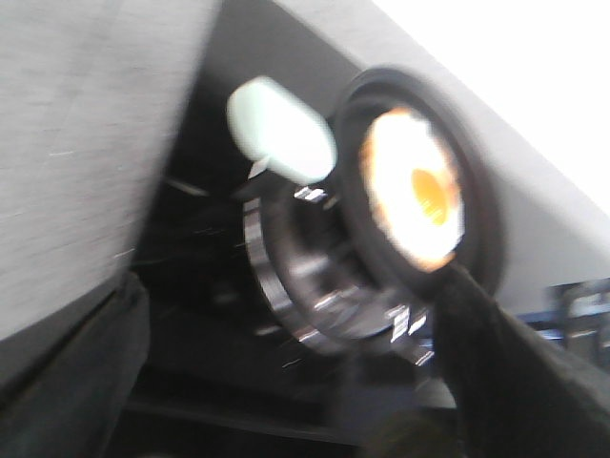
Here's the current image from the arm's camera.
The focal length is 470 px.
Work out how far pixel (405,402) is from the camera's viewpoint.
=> Somewhere near 35.3cm.
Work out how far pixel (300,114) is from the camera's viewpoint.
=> Somewhere near 21.5cm.
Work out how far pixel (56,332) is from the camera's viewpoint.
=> Somewhere near 7.5cm.
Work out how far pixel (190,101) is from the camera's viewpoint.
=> Somewhere near 30.7cm.
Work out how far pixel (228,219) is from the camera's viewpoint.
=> Somewhere near 29.9cm.
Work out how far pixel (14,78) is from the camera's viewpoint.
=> Somewhere near 24.5cm.
